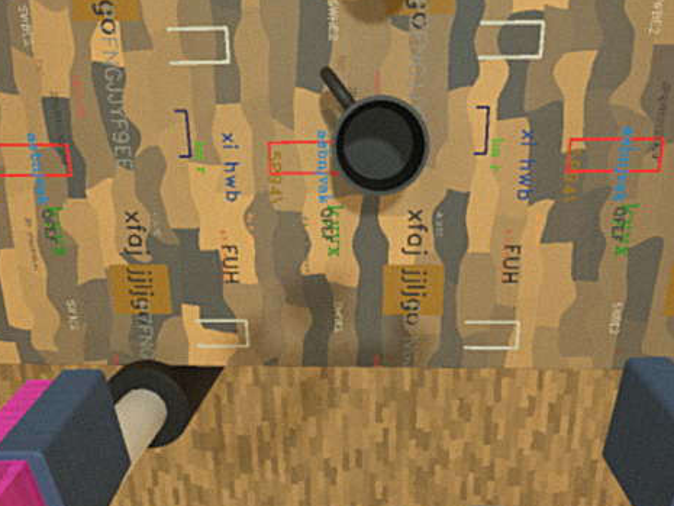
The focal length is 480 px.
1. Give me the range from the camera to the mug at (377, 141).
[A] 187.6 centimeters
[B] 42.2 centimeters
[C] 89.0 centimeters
[B]
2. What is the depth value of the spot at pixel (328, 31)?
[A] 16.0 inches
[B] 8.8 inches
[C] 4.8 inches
[A]
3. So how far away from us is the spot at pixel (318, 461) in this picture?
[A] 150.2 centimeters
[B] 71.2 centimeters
[A]
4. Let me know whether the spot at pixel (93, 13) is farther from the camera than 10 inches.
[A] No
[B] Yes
[B]
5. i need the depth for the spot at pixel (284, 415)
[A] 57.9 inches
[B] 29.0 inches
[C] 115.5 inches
[A]
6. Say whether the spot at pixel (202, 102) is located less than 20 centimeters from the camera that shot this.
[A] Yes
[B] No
[B]
